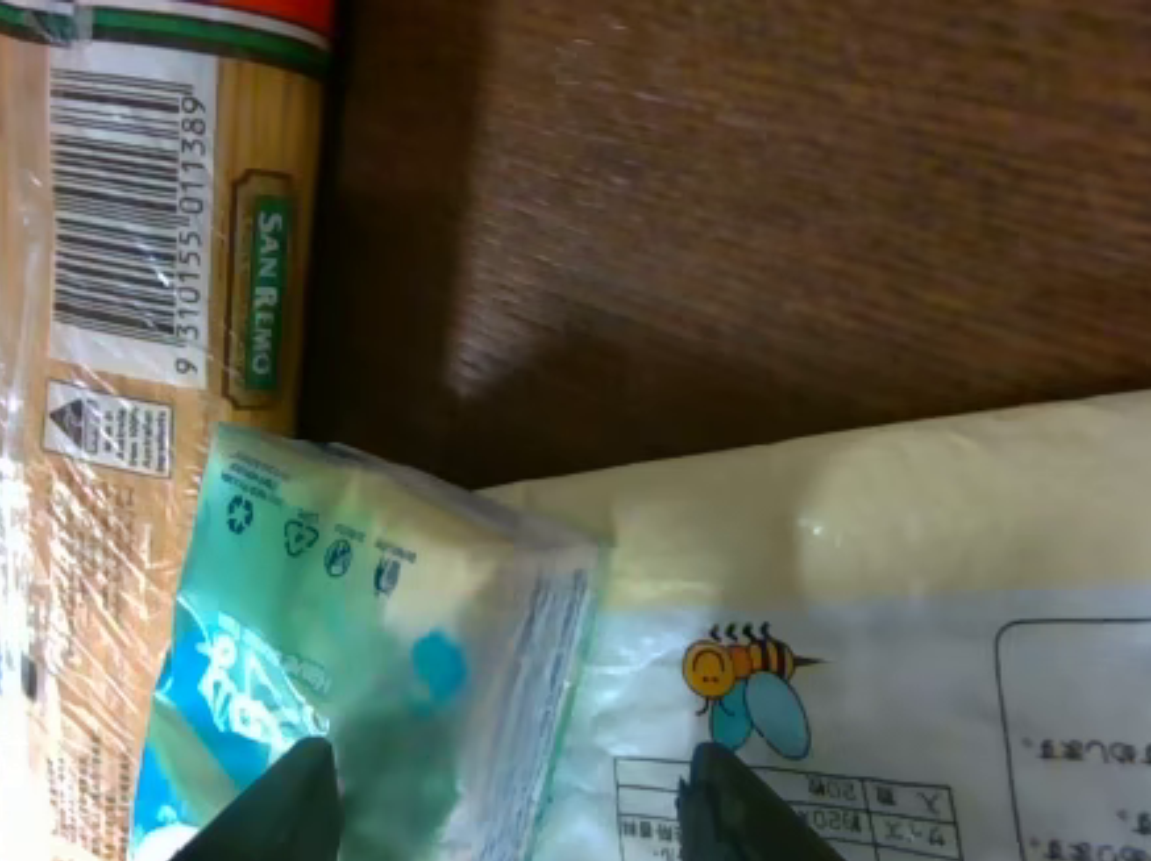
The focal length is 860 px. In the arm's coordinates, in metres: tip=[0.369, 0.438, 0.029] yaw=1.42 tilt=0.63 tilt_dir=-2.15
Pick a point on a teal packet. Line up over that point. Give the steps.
Teal packet: at (333, 712)
Going straight down, the gripper lands at: (504, 784)
Error right in the picture ≈ -0.014 m
Error up in the picture ≈ 0.009 m
Picture right, in the arm's axes = (cos(yaw), sin(yaw)) = (cos(1.42), sin(1.42)) = (0.150, 0.989)
Picture up, in the arm's axes = (-sin(yaw), cos(yaw)) = (-0.989, 0.150)
Move = error right * picture right + error up * picture up = -0.014 * (0.150, 0.989) + 0.009 * (-0.989, 0.150) = (-0.011, -0.012) m
Goal = tip + move = (0.369, 0.438) + (-0.011, -0.012) = (0.358, 0.426) m
Length of the move = sqrt((-0.011)^2 + (-0.012)^2) = 0.016 m
Already lined up (within 0.02 m)? 0.016 < 0.02, so yes
